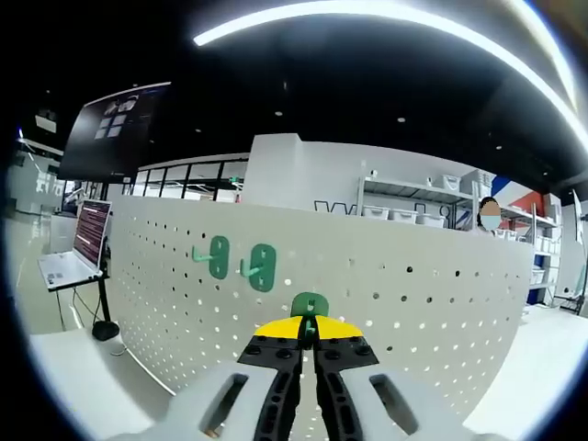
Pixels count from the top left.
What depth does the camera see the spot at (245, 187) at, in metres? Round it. 2.76 metres.
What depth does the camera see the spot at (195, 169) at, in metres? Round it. 3.83 metres.
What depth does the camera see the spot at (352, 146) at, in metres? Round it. 2.68 metres.
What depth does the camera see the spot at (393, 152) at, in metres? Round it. 2.55 metres.
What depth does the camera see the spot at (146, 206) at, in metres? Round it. 0.22 metres.
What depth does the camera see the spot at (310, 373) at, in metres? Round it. 0.15 metres.
